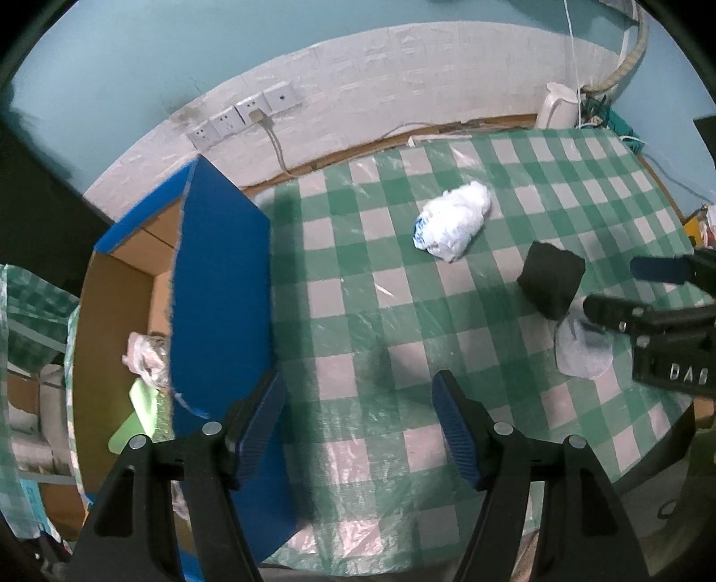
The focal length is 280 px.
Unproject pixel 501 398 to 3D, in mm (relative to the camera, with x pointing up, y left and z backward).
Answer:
(-78, -118, -190)

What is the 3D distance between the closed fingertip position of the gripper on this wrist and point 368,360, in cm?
8.9

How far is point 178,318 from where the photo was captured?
0.417 ft

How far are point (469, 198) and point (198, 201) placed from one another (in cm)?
21.9

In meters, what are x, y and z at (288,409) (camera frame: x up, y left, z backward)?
(-0.087, 0.054, -0.204)

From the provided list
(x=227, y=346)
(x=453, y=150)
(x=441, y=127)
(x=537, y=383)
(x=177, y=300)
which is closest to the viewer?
(x=177, y=300)

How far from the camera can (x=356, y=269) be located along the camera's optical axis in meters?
0.249

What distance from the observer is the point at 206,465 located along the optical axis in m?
0.056

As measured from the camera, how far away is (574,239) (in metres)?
0.224

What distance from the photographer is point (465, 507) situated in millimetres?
154

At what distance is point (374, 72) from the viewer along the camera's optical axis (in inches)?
21.73

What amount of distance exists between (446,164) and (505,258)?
0.123m

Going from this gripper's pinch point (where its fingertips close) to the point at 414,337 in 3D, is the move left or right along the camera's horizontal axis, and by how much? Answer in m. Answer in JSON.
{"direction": "right", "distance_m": 0.048}

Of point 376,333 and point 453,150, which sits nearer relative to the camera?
point 376,333

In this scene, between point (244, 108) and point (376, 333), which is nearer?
point (376, 333)

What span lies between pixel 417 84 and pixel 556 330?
2.526 ft

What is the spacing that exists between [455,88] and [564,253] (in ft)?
2.492

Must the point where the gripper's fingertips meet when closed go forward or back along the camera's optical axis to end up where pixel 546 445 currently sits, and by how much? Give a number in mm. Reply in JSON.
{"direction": "back", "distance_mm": 67}

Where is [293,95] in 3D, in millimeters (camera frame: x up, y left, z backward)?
(558, 169, -577)

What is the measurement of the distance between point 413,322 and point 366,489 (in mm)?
143

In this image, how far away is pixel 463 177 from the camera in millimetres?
262

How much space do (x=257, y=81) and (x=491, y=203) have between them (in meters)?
0.664

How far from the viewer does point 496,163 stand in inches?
10.12

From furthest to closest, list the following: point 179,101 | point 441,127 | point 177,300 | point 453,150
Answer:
point 441,127 > point 179,101 > point 453,150 > point 177,300

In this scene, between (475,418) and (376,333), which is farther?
(376,333)

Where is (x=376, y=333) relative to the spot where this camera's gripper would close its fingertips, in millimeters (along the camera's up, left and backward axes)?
(8, -17, -95)

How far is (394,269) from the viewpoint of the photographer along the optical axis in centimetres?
24.6
